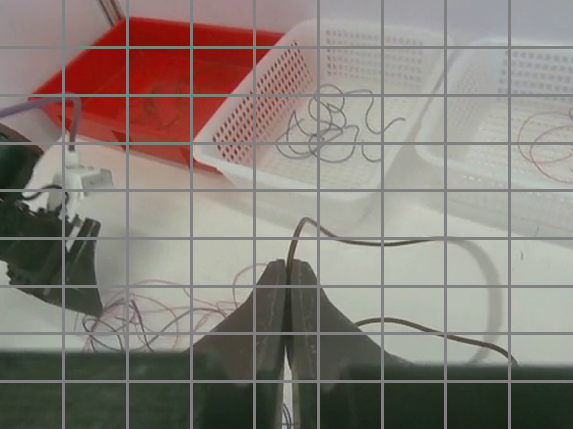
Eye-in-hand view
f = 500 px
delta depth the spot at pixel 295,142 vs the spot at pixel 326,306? 67.7 cm
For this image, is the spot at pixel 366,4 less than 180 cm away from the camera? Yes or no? yes
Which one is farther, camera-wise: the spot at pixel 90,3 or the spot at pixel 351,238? the spot at pixel 90,3
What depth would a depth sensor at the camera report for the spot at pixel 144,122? 90.2 cm
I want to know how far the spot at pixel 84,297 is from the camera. 56.1 cm
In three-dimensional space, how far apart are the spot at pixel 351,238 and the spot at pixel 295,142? 20.8 cm
